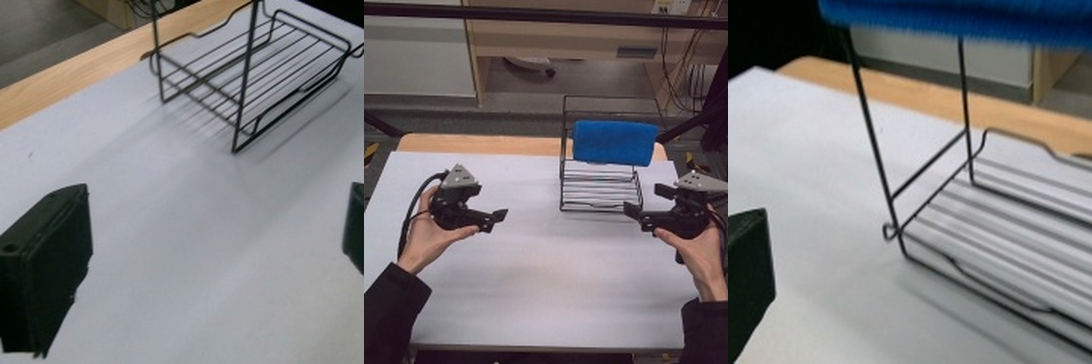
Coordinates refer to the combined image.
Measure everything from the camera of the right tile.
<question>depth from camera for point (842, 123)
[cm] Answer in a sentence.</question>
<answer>The distance between the lens and point (842, 123) is 52.5 cm.</answer>
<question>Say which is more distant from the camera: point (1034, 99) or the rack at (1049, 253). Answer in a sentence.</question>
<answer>Looking at point (1034, 99) and the rack at (1049, 253), the one further back is point (1034, 99).</answer>
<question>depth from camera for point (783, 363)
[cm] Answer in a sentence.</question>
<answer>Point (783, 363) is at a depth of 28.4 cm.</answer>
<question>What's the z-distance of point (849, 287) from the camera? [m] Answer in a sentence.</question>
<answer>Seen from the camera, point (849, 287) lies at a depth of 0.325 m.</answer>
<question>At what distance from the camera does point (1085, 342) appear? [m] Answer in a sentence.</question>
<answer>Point (1085, 342) sits 0.260 m from the camera.</answer>
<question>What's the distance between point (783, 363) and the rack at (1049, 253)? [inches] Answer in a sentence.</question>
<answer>Going straight from point (783, 363) to the rack at (1049, 253) covers 8.4 in.</answer>
